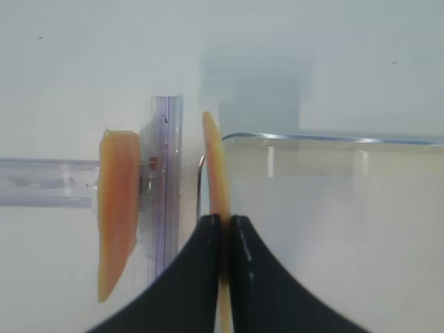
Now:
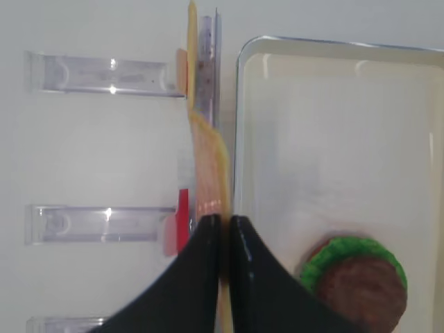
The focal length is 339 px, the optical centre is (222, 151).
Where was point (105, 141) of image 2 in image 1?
[23, 265]
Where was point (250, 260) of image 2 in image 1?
on the gripper
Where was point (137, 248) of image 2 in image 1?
out of view
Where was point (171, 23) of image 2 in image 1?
[112, 107]
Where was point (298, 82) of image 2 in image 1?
[286, 182]
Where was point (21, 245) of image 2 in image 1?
out of view
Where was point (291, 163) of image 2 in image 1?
hidden
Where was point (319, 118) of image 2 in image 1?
[312, 229]
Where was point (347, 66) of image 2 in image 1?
[352, 160]
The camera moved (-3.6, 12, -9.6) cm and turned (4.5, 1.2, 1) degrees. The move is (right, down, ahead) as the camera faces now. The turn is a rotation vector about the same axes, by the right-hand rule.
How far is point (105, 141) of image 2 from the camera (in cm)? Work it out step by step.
Same point in image 1: (23, 265)
Lens distortion: small
With the camera's turn undone = (23, 265) rotated by (-4.5, -1.2, -1) degrees = (9, 301)
Shift in y = 301 − 141 = 160 px
Pixels from centre = 301 − 151 = 150 px
Depth = (focal length × move down − pixels from centre × move ahead) / shift = (339 × 12 − 150 × (-9.6)) / 160 = (4068 − (-1440)) / 160 = 5508 / 160 = 34.4 cm
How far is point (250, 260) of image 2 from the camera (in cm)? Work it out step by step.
Same point in image 1: it moves with the camera, so can't triangulate
Estimated depth ≈ 8.6 cm
